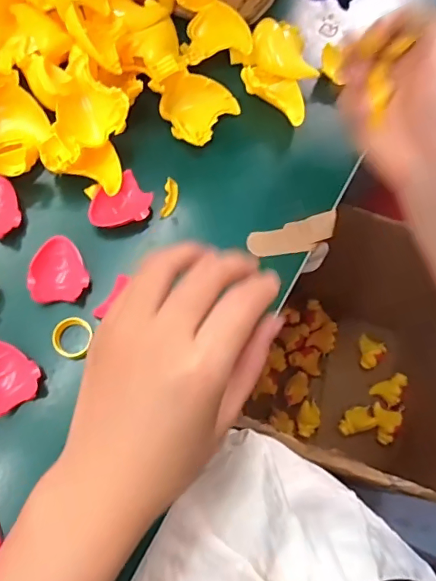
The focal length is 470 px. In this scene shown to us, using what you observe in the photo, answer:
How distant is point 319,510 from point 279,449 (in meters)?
0.077

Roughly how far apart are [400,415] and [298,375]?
224 millimetres

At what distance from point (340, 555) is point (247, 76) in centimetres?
38.0

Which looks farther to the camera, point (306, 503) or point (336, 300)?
point (336, 300)

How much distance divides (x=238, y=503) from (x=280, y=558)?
0.205 feet

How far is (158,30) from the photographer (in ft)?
1.175

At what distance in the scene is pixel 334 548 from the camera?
0.392m

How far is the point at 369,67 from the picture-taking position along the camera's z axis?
0.295 metres

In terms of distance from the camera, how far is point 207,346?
0.190 m

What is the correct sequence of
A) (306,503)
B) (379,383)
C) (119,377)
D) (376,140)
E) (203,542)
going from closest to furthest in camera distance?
(119,377) < (376,140) < (203,542) < (306,503) < (379,383)

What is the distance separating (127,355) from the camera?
194mm

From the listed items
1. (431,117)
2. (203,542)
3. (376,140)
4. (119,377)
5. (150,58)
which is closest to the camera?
(119,377)

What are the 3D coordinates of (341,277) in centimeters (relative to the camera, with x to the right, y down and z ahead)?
(27.1, -3.1, 105.4)

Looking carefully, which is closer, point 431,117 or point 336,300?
point 431,117

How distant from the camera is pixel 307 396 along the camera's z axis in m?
1.020

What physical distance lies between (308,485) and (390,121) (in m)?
0.332

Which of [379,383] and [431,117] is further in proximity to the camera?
[379,383]

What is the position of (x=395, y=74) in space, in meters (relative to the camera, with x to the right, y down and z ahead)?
(0.116, -0.141, 0.307)

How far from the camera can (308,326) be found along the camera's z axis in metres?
1.048

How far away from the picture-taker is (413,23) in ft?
0.954

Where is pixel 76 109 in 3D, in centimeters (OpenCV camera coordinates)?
(-10.0, -12.8, 32.2)

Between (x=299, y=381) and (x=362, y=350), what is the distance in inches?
6.21

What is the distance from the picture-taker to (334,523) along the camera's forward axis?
16.44 inches
